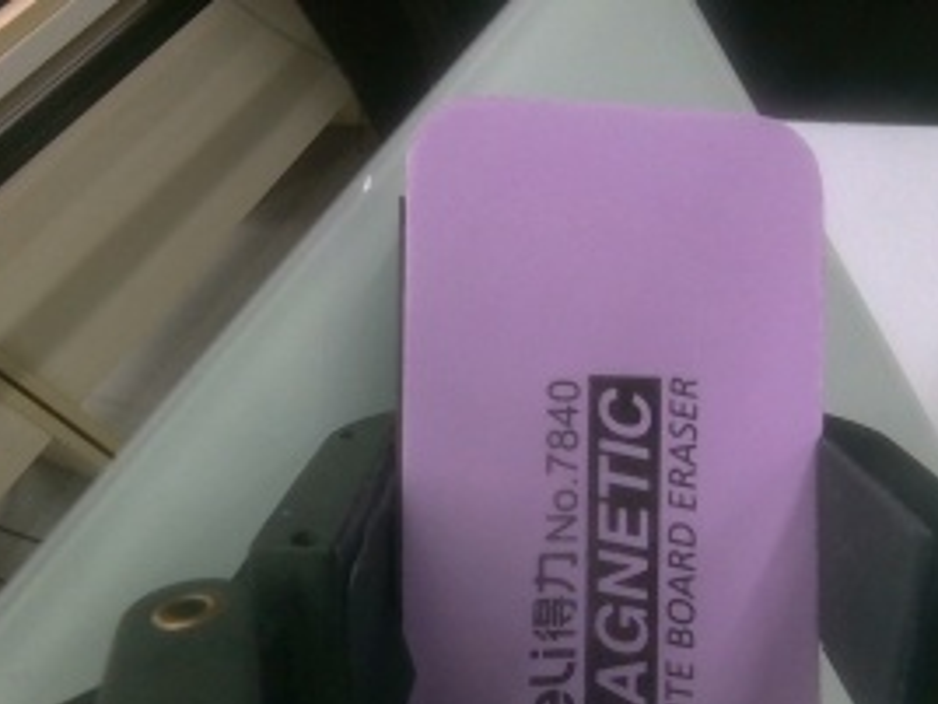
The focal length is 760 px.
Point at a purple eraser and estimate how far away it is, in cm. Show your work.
Position in the image: (614, 352)
Edges: (404, 471), (810, 471)
Span in the image = 810 - 404 = 406 px
Actual span ≈ 4.8 cm
Depth = focal length · actual span / span in the image = 760 · 4.8 / 406 = 9.0 cm
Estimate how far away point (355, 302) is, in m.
0.114
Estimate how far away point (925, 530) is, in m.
0.071
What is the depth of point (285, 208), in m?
1.712
